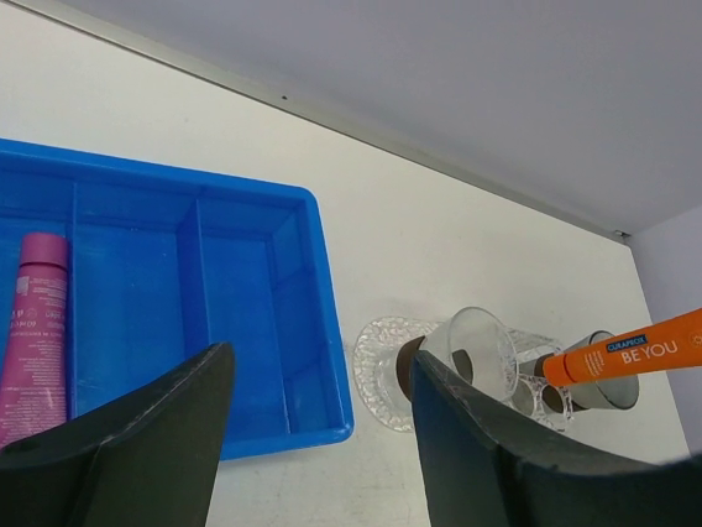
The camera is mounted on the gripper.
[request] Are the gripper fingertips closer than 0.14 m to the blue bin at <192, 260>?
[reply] nope
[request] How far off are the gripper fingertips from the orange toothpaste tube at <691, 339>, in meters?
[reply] 0.346 m
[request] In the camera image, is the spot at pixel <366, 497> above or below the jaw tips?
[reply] below
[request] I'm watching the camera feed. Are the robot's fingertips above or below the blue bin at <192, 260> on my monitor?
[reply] below
